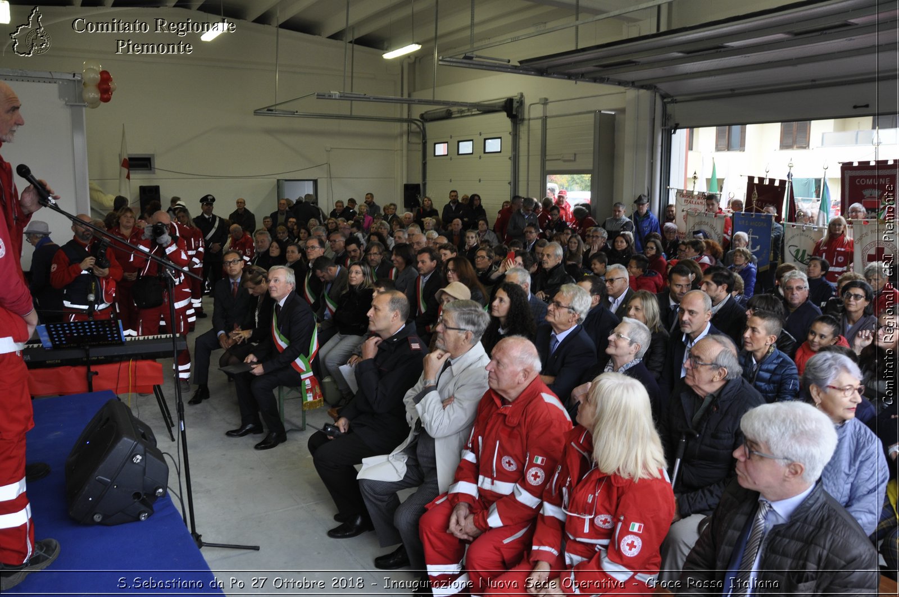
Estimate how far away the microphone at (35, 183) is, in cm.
277.3
